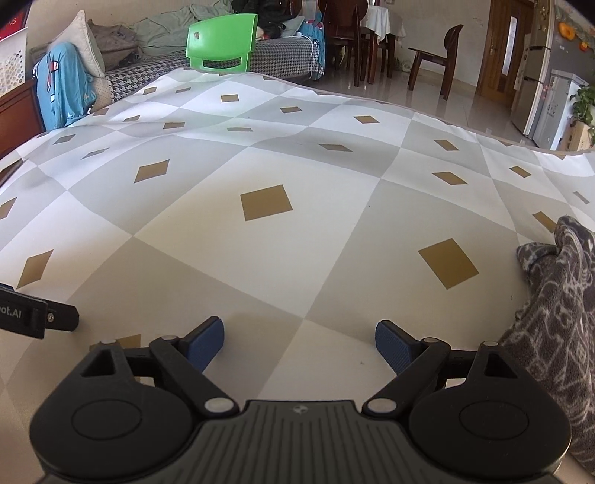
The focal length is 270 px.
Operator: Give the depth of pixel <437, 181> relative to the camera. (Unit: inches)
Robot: 12.2 inches
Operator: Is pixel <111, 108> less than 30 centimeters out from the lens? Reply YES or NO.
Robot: NO
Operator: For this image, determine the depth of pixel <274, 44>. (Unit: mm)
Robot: 1196 millimeters
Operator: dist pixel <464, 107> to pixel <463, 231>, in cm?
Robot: 266.2 centimeters
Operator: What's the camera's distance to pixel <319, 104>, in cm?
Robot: 58.2 centimeters
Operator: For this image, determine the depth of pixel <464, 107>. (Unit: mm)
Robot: 1995 millimeters
